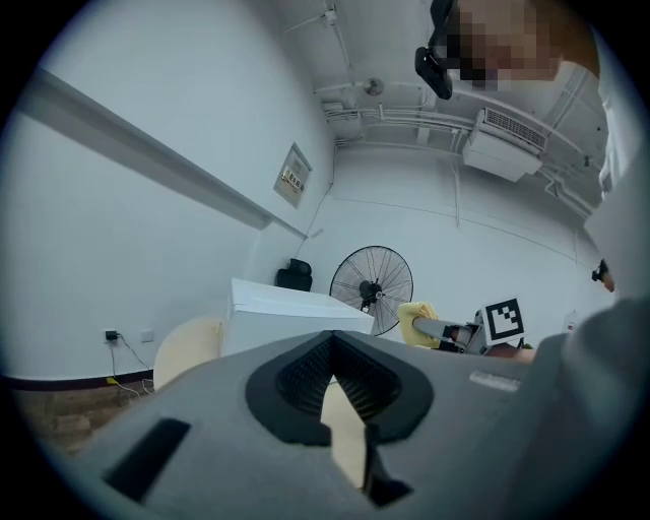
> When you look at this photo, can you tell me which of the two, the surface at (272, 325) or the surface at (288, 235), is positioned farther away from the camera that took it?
surface at (288, 235)
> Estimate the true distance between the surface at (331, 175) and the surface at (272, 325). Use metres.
2.28
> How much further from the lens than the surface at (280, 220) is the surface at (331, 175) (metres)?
0.67
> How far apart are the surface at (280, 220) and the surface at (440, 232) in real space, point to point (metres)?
1.78
